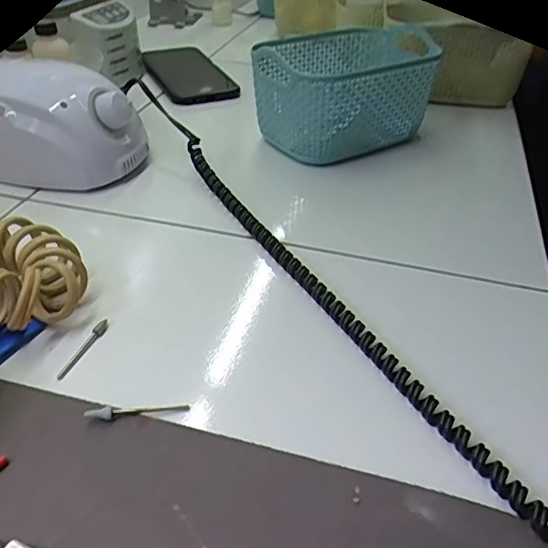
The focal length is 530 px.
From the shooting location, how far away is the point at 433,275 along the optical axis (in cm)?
36.4

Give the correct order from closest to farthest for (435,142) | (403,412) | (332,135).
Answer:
(403,412)
(332,135)
(435,142)

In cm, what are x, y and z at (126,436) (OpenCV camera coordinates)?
(-7.0, 7.7, 24.9)

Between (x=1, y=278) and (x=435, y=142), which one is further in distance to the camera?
(x=435, y=142)

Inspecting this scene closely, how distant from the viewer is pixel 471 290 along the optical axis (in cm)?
36.1

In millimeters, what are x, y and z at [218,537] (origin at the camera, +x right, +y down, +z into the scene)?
(-22, 106, 212)

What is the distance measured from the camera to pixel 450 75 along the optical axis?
577mm

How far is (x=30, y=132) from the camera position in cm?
40.7

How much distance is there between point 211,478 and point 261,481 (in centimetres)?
2.2

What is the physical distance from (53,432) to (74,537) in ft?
0.181

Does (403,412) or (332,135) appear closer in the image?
(403,412)

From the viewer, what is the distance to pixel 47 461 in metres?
0.239

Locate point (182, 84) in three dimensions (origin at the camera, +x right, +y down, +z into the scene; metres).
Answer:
(-0.128, -0.265, 0.739)

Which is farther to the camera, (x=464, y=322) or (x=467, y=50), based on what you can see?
(x=467, y=50)

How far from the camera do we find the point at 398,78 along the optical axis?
1.479 ft

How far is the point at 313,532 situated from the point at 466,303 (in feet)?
0.714

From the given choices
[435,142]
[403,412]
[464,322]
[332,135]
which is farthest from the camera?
[435,142]

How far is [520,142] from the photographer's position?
20.12 inches

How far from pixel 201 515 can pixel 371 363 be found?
121 mm

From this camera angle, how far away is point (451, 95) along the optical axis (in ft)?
1.938

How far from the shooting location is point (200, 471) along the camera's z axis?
23.4cm

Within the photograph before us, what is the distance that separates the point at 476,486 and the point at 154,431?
0.150 metres

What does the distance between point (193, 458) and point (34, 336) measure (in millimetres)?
127
